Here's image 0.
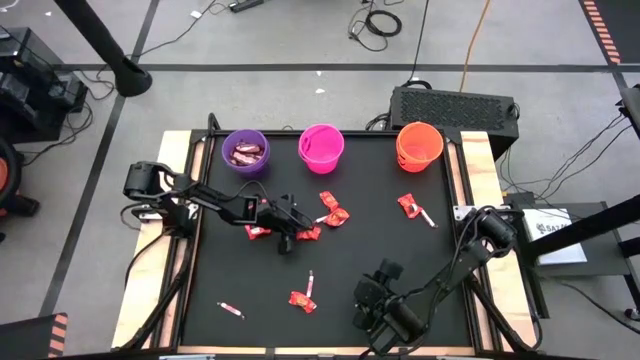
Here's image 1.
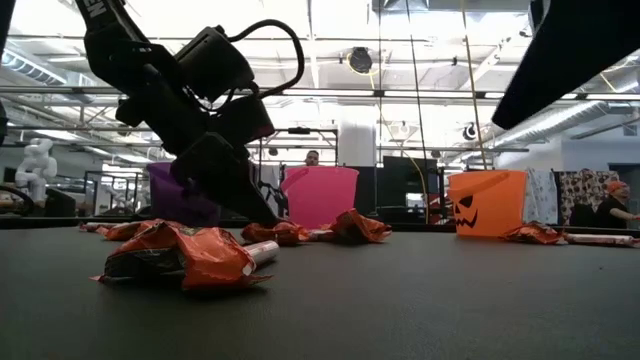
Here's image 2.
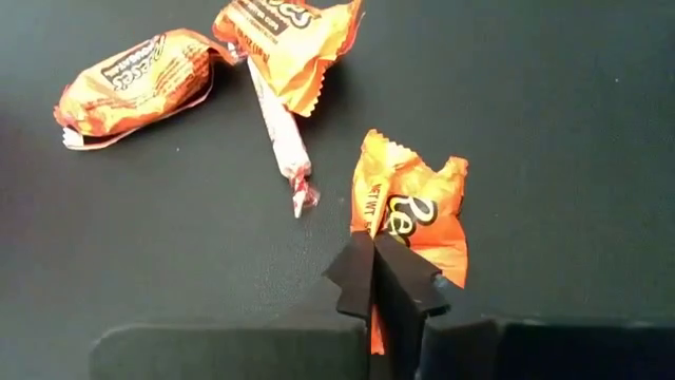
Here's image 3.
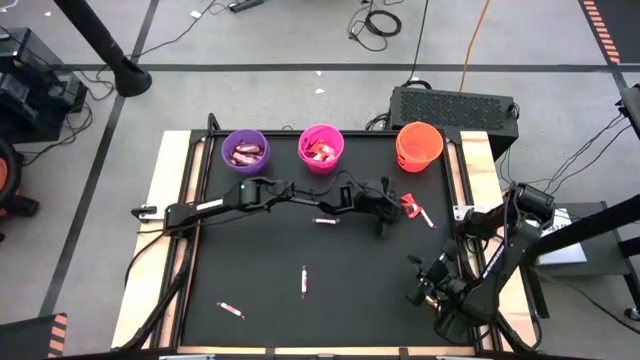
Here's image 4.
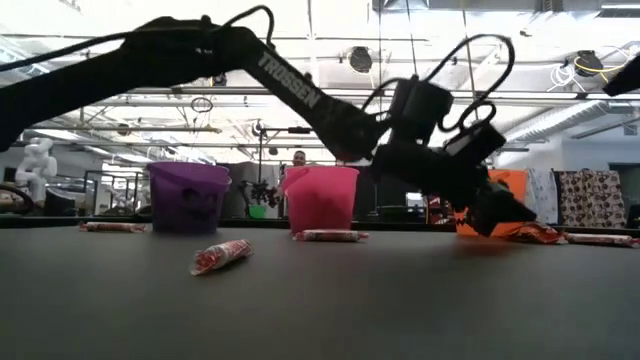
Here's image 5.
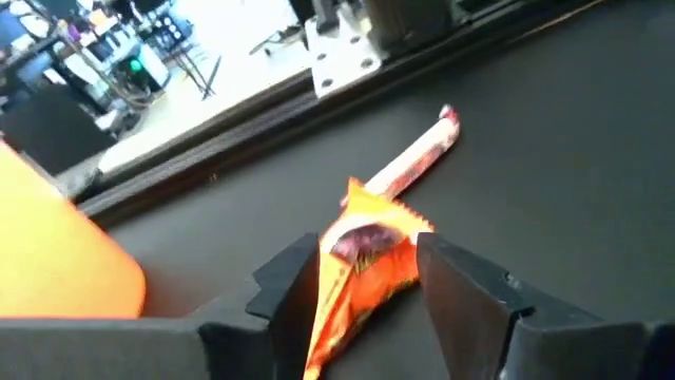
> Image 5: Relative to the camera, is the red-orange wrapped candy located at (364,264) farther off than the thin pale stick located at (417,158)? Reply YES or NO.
NO
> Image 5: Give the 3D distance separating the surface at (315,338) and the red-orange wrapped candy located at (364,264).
about 0.033 m
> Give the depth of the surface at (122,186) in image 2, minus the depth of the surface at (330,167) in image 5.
-0.083 m
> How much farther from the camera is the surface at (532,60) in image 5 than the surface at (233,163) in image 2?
0.066 m
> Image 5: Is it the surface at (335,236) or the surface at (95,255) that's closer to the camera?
the surface at (335,236)
